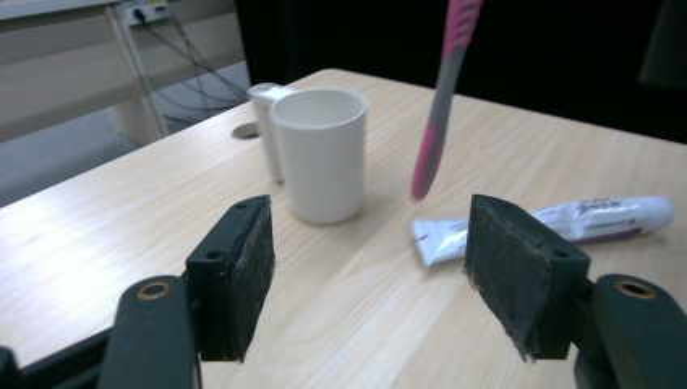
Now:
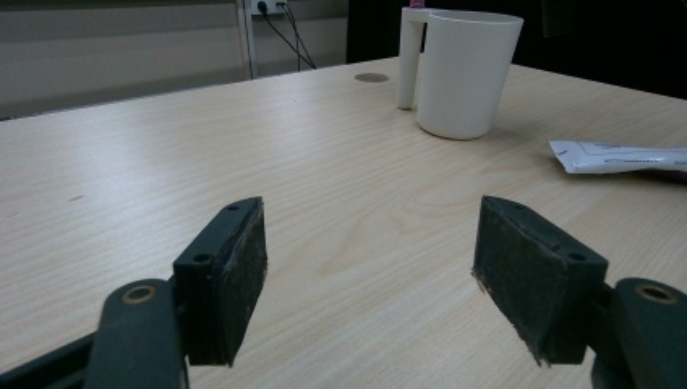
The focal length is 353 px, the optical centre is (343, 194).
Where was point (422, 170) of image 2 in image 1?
[291, 285]
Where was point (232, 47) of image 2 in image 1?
[114, 64]
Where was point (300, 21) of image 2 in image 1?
[186, 24]
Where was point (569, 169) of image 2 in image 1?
[428, 260]
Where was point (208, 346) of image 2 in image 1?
on the gripper
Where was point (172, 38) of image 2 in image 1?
[35, 66]
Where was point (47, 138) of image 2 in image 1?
out of view
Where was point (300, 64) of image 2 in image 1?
[196, 71]
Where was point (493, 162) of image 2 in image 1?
[363, 254]
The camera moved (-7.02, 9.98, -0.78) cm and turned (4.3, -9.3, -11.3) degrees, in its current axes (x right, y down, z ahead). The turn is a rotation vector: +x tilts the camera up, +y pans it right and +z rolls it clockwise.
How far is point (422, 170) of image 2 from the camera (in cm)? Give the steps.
Match in image 1: (291, 285)
Lens distortion: small
Without the rotation = (291, 285) rotated by (-4.3, 9.3, 11.3) degrees = (328, 306)
Shift in y = 306 - 170 = 136 px
Pixels from centre = 306 - 194 = 112 px
Depth = (focal length × move down - pixels from centre × move ahead) / shift = (353 × 9.98 - 112 × (-0.78)) / 136 = (3522.94 - (-87.36)) / 136 = 3610.3 / 136 = 26.5 cm
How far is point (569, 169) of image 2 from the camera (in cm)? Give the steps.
Match in image 1: (428, 260)
Lens distortion: small
Without the rotation = (428, 260) rotated by (-4.3, 9.3, 11.3) degrees = (475, 314)
Shift in y = 314 - 169 = 145 px
Pixels from centre = 314 - 194 = 120 px
Depth = (focal length × move down - pixels from centre × move ahead) / shift = (353 × 9.98 - 120 × (-0.78)) / 145 = (3522.94 - (-93.6)) / 145 = 3616.54 / 145 = 24.9 cm
